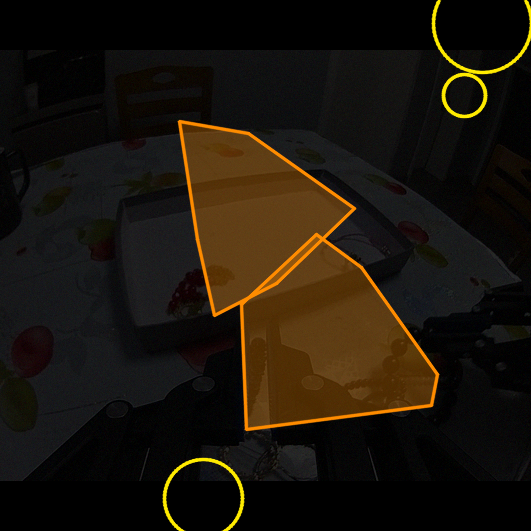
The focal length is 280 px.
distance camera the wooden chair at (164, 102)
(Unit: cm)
96.1

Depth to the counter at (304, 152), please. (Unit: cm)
56.5

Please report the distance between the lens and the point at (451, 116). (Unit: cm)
240.3

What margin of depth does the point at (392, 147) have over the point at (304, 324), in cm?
185.6

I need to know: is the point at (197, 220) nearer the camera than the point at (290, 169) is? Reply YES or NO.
YES

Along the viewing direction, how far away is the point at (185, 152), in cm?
50.1

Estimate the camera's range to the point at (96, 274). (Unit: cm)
25.1

